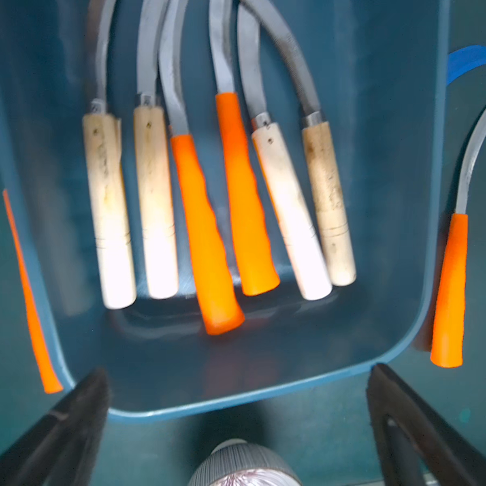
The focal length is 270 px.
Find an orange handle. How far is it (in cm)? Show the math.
Location: (222, 312)
Edges: (172, 138), (227, 331)
Span in the image = sqrt((227 - 172)**2 + (331 - 138)**2) = 201 px
True span ~ 14.3 cm
Distance from the camera = focal length * true span / span in the image = 270 * 14.3 / 201 = 19.2 cm
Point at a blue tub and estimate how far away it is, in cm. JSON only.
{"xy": [373, 44], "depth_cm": 18.3}
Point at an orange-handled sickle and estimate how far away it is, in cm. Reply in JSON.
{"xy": [260, 277], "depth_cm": 21.5}
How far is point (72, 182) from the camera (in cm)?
18.8
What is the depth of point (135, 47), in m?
0.192
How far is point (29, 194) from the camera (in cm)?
14.2
